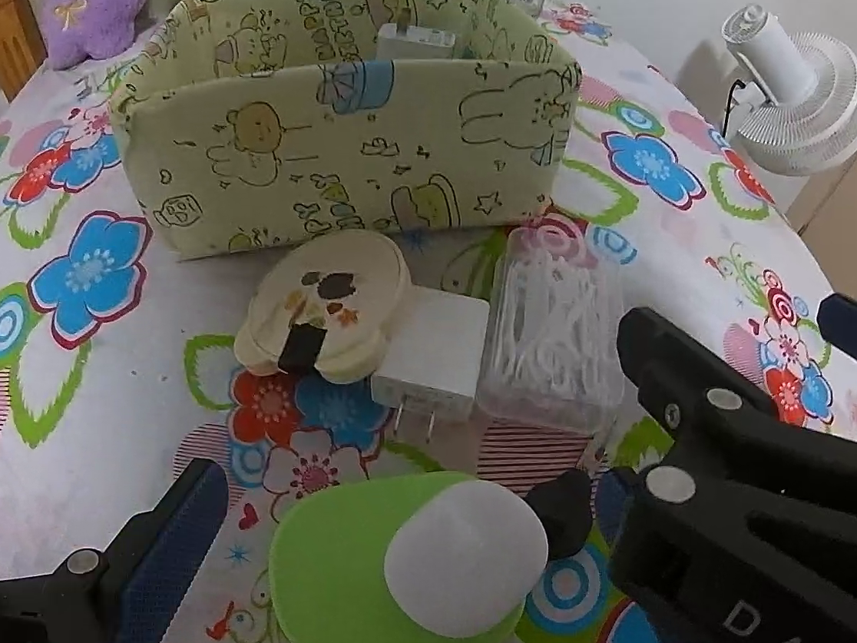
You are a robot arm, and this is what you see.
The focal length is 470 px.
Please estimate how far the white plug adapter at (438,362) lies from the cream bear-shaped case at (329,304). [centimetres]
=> That's roughly 5.0 centimetres.
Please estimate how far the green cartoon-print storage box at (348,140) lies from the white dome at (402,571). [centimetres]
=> That's roughly 15.9 centimetres.
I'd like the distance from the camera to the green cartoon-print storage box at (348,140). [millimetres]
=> Estimated at 177 millimetres.
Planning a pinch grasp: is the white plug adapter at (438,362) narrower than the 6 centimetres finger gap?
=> Yes.
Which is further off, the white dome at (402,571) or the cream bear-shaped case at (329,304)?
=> The cream bear-shaped case is further away.
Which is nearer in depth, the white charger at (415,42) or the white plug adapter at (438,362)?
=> The white plug adapter, by the look of it.
